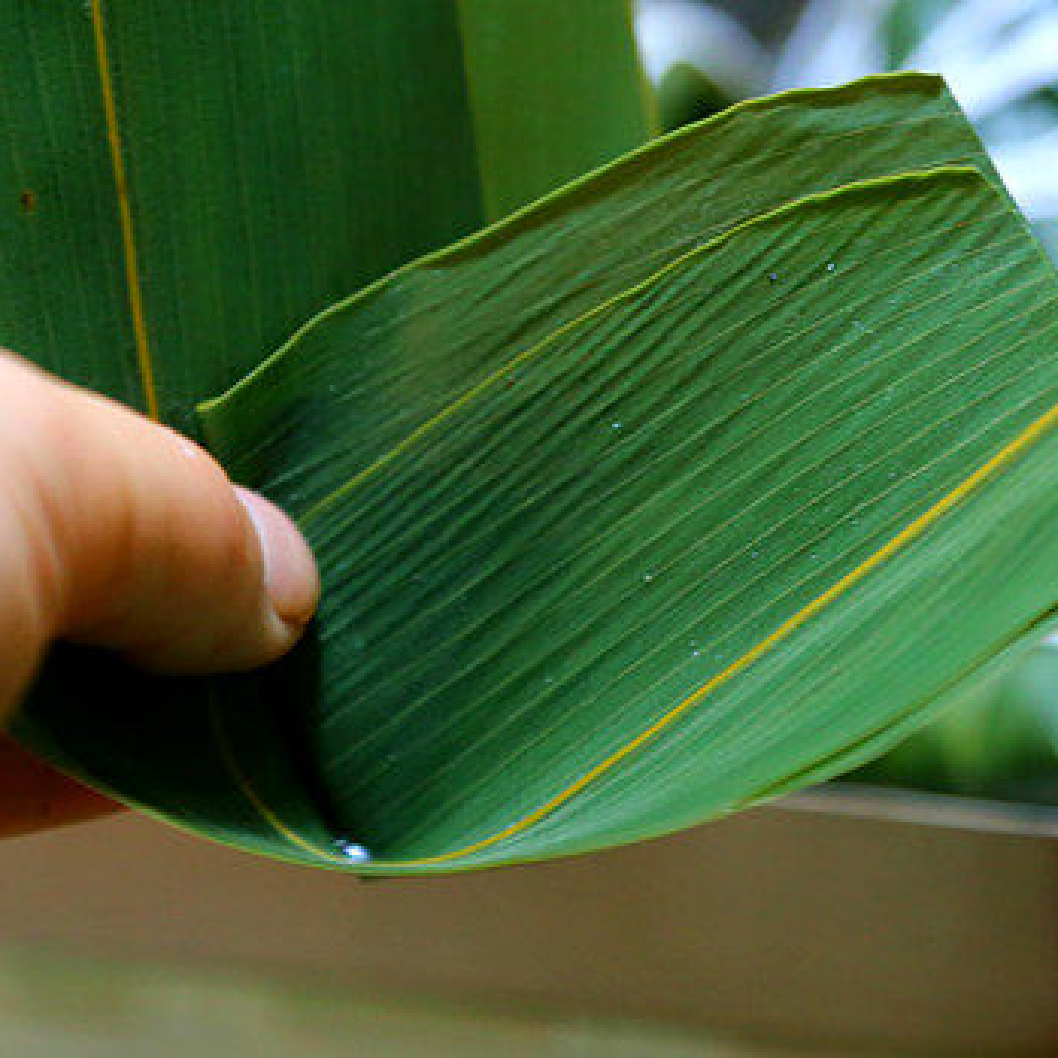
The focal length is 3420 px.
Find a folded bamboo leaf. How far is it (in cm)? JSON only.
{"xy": [647, 498], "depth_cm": 39.0}
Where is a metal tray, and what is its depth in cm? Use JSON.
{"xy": [914, 859], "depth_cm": 52.2}
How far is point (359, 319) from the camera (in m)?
0.401
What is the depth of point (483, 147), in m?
0.426
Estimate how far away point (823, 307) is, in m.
0.382
